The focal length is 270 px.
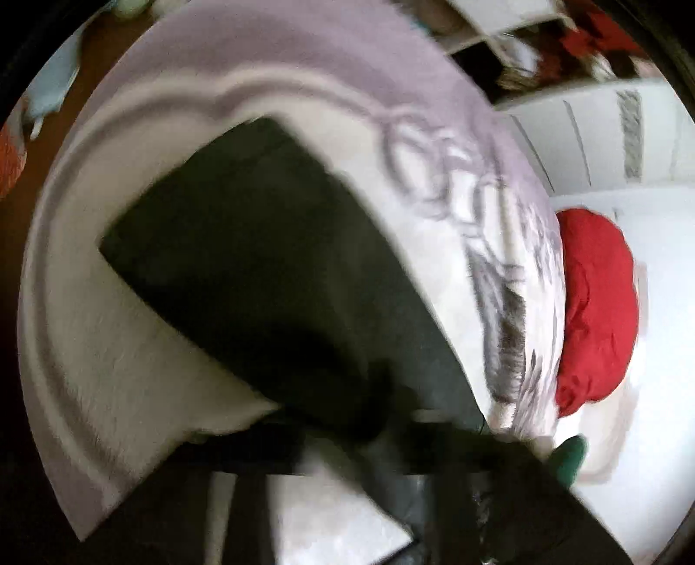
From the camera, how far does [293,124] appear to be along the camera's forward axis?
131 millimetres

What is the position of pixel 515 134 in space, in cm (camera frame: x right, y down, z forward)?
(87.6, -87.3, 104.3)

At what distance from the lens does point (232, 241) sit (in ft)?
0.30

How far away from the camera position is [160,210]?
8.0 cm

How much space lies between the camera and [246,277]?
93mm

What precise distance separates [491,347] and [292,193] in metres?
0.25

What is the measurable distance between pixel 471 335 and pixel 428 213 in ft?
0.39

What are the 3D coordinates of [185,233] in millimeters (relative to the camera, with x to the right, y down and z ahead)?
(-63, -24, 84)

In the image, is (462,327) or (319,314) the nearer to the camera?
(319,314)

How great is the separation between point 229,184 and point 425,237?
5.74 inches

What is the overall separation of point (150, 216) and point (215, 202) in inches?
1.08

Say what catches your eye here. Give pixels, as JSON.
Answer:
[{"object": "bed", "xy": [109, 348]}]

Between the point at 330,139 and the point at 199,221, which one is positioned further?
the point at 330,139

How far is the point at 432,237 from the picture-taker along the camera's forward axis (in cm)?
19.9

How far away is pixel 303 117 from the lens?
135 millimetres

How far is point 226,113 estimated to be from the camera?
0.361ft

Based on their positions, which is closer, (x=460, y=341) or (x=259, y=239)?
(x=259, y=239)

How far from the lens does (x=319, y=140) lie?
0.462 feet
